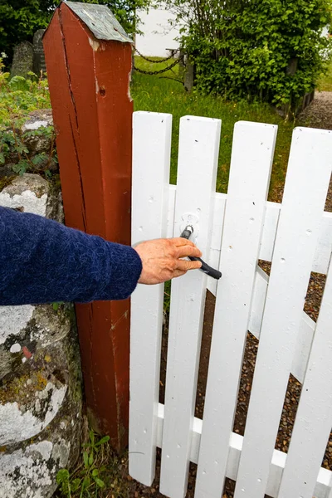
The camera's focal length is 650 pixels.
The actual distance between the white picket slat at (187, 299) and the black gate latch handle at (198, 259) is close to 0.1 meters.
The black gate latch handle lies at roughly 1.4 meters from the camera.
